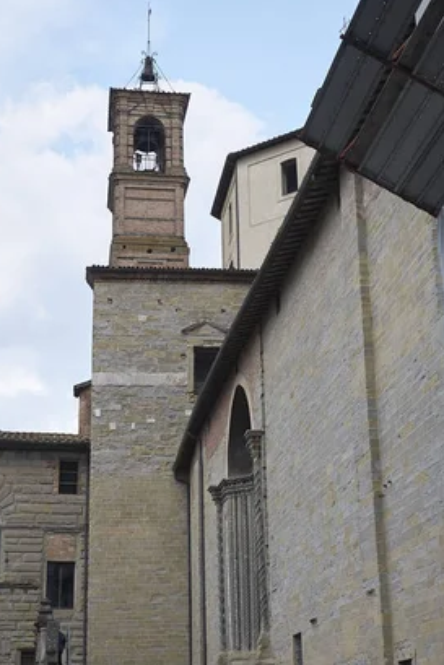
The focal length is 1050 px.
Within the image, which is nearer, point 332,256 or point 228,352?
point 332,256

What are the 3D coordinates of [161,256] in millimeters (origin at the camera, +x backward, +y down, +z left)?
(-31199, -2266, 1787)

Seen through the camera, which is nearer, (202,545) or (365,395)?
(365,395)

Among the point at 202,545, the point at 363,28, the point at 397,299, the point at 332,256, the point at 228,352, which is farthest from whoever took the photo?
the point at 202,545

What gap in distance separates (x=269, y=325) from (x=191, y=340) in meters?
10.0

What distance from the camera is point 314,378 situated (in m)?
15.6

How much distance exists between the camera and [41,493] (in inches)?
1069

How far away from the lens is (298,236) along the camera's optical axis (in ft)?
53.0

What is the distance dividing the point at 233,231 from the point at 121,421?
7.56m

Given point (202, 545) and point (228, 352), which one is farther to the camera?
point (202, 545)

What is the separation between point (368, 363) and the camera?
42.2 ft

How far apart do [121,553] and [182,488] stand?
2353mm

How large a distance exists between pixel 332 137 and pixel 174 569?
59.3 feet

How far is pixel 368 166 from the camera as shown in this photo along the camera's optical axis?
10.3 metres

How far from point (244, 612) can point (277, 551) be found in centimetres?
287

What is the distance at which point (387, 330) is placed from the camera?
12.4m

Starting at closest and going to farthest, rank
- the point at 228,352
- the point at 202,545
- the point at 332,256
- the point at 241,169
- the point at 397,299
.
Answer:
1. the point at 397,299
2. the point at 332,256
3. the point at 228,352
4. the point at 202,545
5. the point at 241,169

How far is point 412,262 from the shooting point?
38.4 ft

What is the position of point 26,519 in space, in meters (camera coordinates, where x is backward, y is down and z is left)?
(-26.83, 4.82, 5.04)

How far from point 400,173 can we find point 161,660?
18577mm

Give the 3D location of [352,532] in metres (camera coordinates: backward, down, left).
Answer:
(-13.54, 2.61, -1.70)

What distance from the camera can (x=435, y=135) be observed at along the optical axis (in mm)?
9525

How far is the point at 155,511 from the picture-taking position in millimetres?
27051
